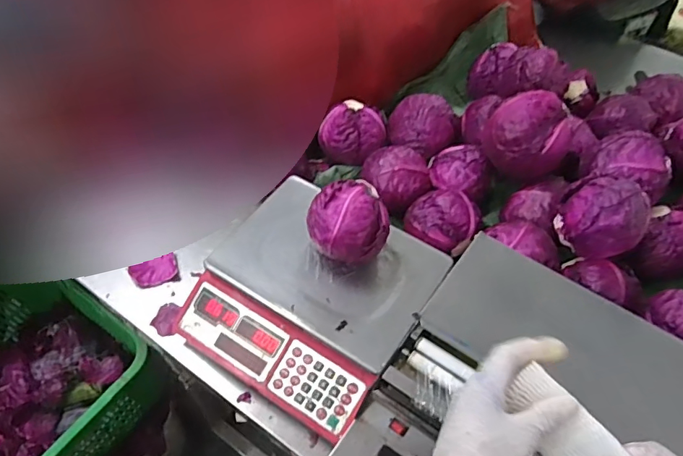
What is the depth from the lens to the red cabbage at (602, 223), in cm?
68.8
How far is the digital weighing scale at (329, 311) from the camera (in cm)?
69.2
